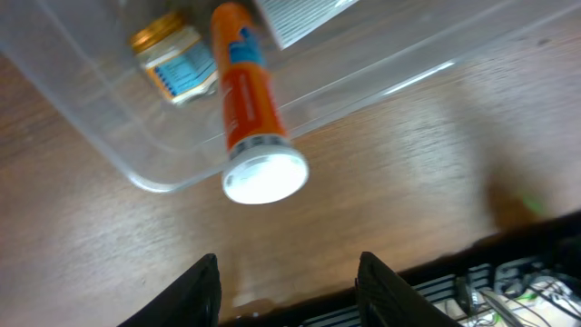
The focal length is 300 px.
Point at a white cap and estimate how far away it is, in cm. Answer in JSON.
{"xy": [265, 173], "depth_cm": 11.6}
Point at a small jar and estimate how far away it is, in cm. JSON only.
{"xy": [172, 51], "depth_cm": 17.4}
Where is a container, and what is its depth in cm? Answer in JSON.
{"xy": [390, 41], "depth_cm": 23.1}
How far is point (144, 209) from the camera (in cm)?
28.5
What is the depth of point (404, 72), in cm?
24.6
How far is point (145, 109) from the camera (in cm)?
23.4
